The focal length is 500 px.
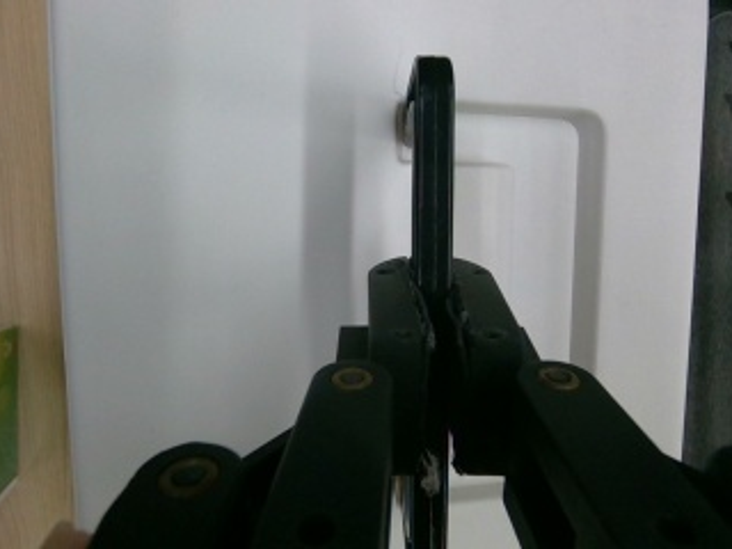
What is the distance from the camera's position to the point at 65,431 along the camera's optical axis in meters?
0.280

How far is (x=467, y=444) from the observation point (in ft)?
0.252

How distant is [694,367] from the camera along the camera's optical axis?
1.248 m

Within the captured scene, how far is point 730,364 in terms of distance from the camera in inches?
50.65

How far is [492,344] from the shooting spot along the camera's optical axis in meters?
0.075

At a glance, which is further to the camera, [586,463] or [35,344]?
[35,344]

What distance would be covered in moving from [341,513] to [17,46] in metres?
0.316

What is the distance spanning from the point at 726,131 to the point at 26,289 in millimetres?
1535

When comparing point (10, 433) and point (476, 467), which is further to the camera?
point (10, 433)

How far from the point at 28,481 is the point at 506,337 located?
11.95 inches

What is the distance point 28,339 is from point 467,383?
27.9 centimetres

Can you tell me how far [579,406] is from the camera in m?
0.064

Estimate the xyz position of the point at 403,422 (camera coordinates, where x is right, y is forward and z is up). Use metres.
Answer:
(0.006, 0.077, -0.023)

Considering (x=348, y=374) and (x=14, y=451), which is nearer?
(x=348, y=374)

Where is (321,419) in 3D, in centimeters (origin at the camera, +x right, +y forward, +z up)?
(-0.6, 6.3, -1.8)

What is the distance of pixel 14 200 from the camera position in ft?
0.881

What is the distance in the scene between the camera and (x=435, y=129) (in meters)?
0.086

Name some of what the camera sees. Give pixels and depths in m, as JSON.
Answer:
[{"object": "thin black lid handle", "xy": [428, 172], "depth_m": 0.087}]
